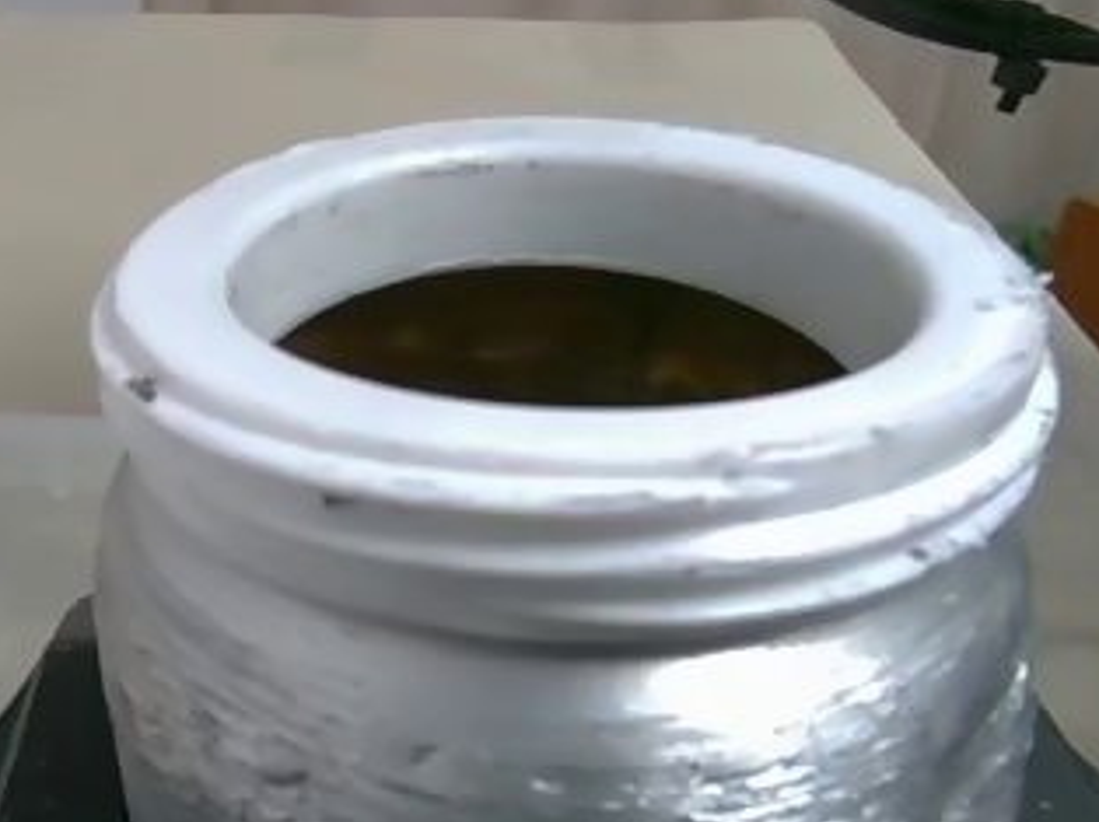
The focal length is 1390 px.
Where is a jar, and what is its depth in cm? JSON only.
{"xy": [659, 673], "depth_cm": 5.3}
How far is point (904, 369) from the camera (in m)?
0.056
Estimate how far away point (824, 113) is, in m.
0.575
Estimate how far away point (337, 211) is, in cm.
6.9
